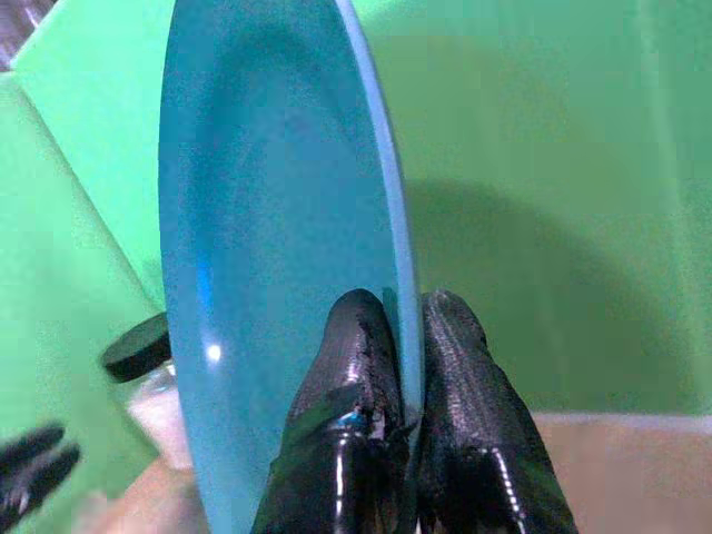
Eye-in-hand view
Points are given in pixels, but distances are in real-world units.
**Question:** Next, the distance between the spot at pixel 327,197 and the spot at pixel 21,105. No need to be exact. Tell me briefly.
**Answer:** It comes to 22 in.

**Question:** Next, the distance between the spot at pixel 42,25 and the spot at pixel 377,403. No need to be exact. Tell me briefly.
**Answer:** It comes to 22 in.

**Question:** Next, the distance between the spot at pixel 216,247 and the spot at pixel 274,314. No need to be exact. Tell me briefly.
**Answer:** It comes to 2 in.

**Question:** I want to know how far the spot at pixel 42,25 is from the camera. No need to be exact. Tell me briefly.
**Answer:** Depth: 18 in.

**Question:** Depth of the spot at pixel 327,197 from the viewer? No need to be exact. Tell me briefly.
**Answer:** Around 5 in.

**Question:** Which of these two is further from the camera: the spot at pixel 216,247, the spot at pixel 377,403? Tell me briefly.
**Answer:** It's the spot at pixel 216,247.

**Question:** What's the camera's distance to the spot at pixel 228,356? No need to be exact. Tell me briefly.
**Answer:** 9 in or so.

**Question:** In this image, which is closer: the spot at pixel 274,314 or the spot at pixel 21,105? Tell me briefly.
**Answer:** The spot at pixel 274,314 is closer.

